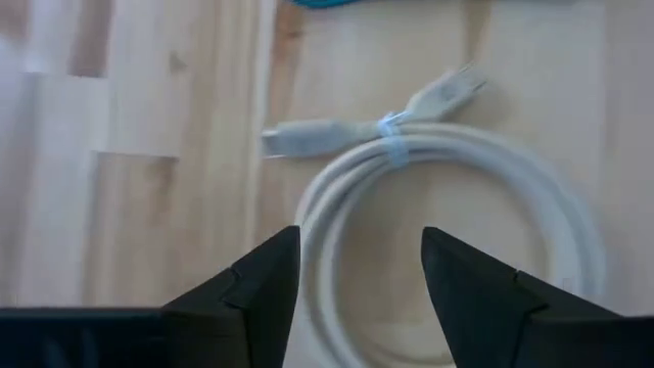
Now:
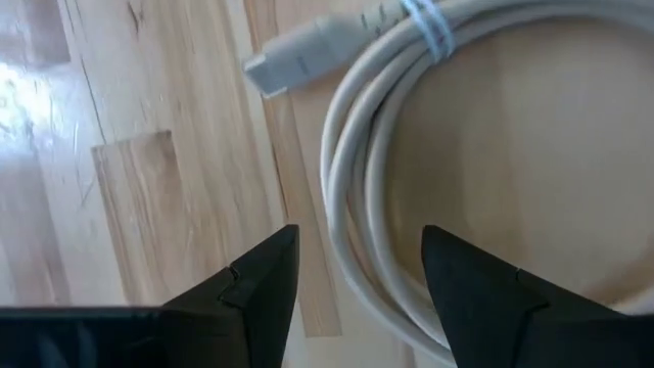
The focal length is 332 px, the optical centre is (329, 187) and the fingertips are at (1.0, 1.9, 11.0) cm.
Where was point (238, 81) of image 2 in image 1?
[247, 140]
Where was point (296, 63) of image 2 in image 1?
[299, 142]
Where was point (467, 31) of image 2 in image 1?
[414, 157]
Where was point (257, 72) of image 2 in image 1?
[270, 139]
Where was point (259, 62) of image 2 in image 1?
[273, 133]
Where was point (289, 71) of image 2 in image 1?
[292, 145]
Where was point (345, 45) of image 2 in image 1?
[337, 142]
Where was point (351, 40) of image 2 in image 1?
[342, 140]
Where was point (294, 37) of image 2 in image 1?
[305, 126]
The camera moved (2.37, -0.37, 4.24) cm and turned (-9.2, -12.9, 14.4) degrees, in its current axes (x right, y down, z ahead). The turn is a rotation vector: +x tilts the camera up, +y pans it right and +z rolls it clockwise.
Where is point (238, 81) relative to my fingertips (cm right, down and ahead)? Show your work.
In image 1: (247, 140)
Lens distortion: small
Without the rotation = (247, 140) rotated by (9.2, 12.9, -14.4) degrees = (306, 100)
Disparity in x = 306 − 238 = 68 px
Pixels from centre = 306 − 329 = -23 px
Depth = (focal length × move right − pixels from centre × move ahead) / disparity = (332 × 2.37 − (-23) × 4.24) / 68 = (786.84 − (-97.52)) / 68 = 884.36 / 68 = 13.0 cm
Right of the camera = (x − centre x) × depth / focal length = (238 − 329) × 13.0 / 332 = -3.6 cm
Down from the camera = (y − centre y) × depth / focal length = (81 − 187) × 13.0 / 332 = -4.2 cm
From the fingertips = (right, down, depth) − fingertips = (-3.6, -4.2, 13.0) − (1.0, 1.9, 11.0) = (-4.6, -6.1, 2.0) cm
Is that point where the fingertips would close? no
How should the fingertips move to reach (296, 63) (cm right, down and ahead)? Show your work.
In image 1: (299, 142)
Lens distortion: small
Without the rotation = (299, 142) rotated by (9.2, 12.9, -14.4) degrees = (356, 86)
Disparity in x = 356 − 296 = 60 px
Pixels from centre = 356 − 329 = 27 px
Depth = (focal length × move right − pixels from centre × move ahead) / disparity = (332 × 2.37 − 27 × 4.24) / 60 = (786.84 − 114.48) / 60 = 672.36 / 60 = 11.2 cm
Right of the camera = (x − centre x) × depth / focal length = (296 − 329) × 11.2 / 332 = -1.1 cm
Down from the camera = (y − centre y) × depth / focal length = (63 − 187) × 11.2 / 332 = -4.2 cm
From the fingertips = (right, down, depth) − fingertips = (-1.1, -4.2, 11.2) − (1.0, 1.9, 11.0) = (-2.1, -6.1, 0.2) cm
Is that point where the fingertips would close? no
